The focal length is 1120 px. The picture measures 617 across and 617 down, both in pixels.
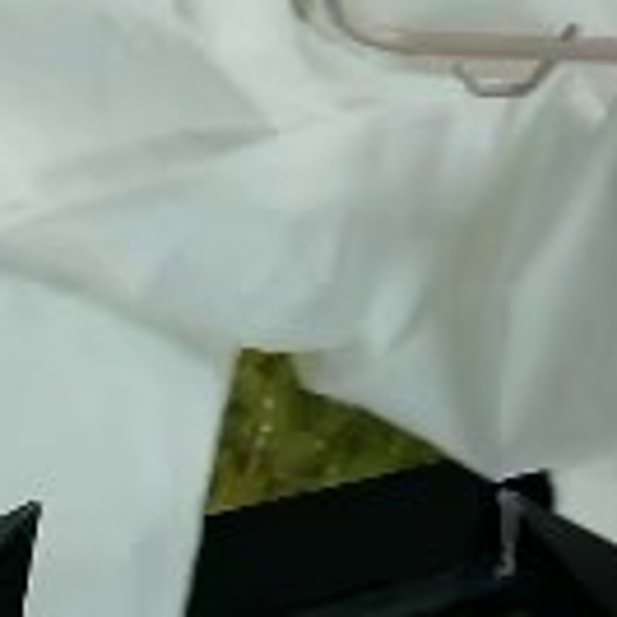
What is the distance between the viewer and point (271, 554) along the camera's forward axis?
0.377 m

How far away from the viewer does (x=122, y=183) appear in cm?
33.8

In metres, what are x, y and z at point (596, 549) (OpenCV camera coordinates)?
(0.027, 0.022, 0.104)

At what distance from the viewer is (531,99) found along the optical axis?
1.339 feet

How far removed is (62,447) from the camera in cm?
33.1

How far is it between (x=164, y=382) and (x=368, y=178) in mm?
94

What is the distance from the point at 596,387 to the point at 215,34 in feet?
0.605

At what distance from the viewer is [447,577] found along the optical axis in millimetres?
420

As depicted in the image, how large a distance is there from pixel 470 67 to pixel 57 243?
6.60 inches

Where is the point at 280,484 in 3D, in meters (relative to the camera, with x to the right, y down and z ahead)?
(-0.010, 0.061, 0.380)

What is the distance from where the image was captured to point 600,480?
1.476 feet

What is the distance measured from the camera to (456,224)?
0.388 m

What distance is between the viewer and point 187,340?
354 mm

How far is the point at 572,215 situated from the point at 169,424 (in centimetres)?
15.5

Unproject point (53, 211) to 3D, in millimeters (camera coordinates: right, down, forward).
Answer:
(-75, -29, 329)

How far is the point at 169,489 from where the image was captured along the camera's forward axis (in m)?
0.351

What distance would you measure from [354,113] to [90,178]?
3.62 inches

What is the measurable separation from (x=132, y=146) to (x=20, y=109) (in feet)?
0.117
